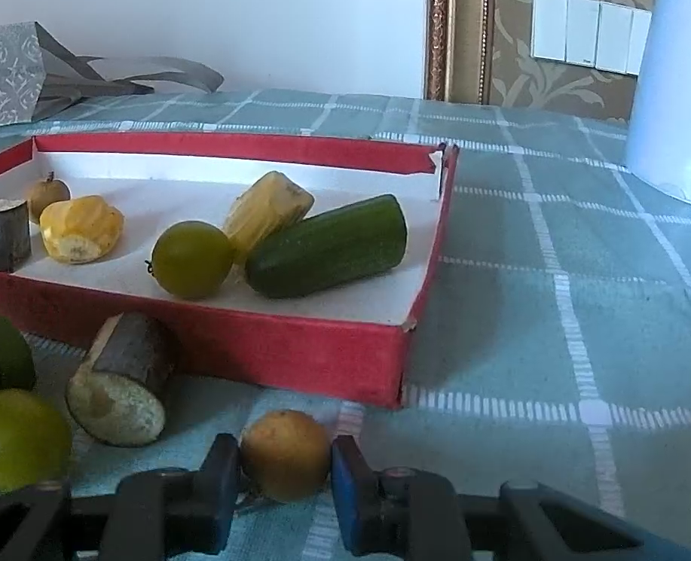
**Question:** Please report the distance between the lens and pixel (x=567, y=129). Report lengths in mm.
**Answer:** The camera is 539 mm from pixel (x=567, y=129).

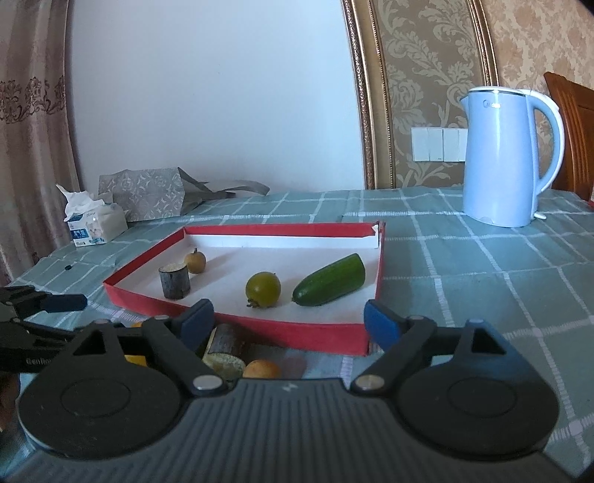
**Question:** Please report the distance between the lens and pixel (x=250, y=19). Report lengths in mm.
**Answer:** The camera is 658 mm from pixel (x=250, y=19).

